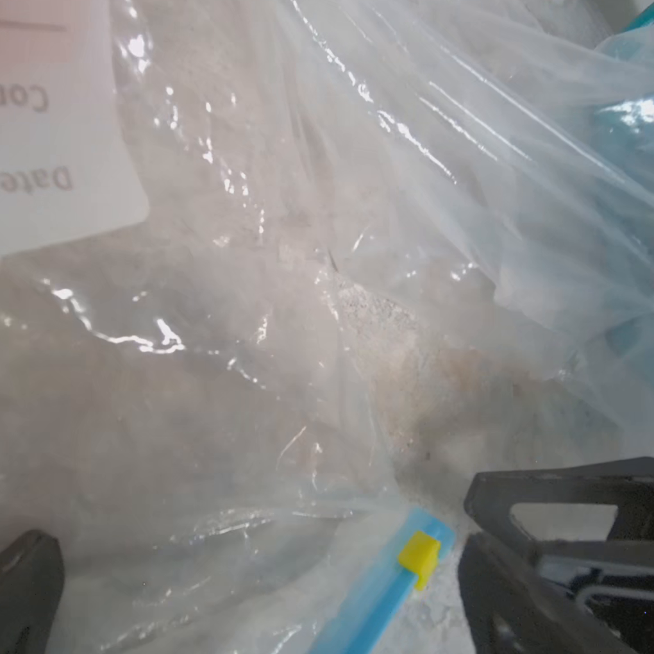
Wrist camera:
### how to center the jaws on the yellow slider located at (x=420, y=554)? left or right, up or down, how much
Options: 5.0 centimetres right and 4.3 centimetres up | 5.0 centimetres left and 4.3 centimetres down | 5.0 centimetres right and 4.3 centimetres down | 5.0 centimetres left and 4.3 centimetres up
5.0 centimetres right and 4.3 centimetres down

